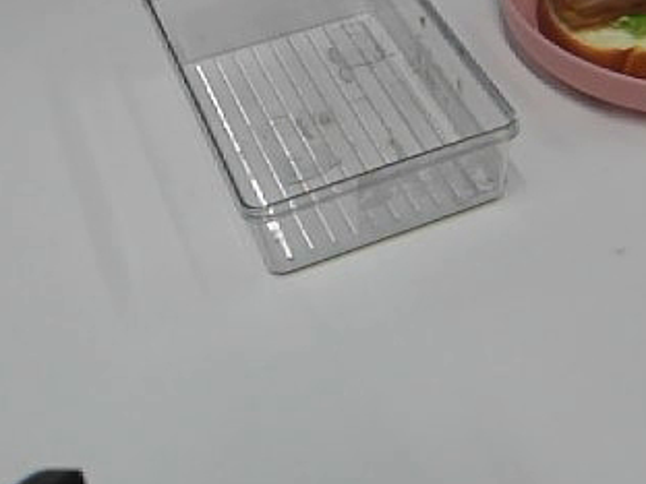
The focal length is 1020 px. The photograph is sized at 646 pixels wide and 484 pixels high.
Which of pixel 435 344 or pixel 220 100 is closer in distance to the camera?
pixel 435 344

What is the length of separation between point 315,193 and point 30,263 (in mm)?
148

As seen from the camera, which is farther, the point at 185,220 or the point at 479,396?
the point at 185,220

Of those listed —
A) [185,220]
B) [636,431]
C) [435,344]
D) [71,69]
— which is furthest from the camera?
[71,69]

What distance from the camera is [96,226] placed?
1.679ft

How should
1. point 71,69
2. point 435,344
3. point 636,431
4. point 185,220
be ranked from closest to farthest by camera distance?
point 636,431, point 435,344, point 185,220, point 71,69

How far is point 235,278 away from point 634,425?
192 mm

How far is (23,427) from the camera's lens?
43.6 centimetres

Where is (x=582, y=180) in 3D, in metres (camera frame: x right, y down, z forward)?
(0.128, -0.030, 0.496)

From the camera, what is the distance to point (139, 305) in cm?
47.4

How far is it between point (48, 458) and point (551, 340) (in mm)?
212

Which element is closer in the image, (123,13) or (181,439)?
(181,439)

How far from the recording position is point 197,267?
0.485 meters

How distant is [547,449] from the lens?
39.7cm

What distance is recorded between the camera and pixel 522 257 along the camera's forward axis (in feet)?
1.534

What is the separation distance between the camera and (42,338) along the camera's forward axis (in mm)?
468

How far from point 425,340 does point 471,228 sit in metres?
0.070

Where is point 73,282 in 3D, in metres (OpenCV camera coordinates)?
(-0.114, 0.019, 0.488)

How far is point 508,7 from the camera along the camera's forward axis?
563 millimetres

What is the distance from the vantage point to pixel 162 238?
0.502m

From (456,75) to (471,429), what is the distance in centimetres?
19.1

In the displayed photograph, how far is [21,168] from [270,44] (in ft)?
0.502

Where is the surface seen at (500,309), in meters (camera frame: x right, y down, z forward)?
(0.079, 0.030, 0.448)
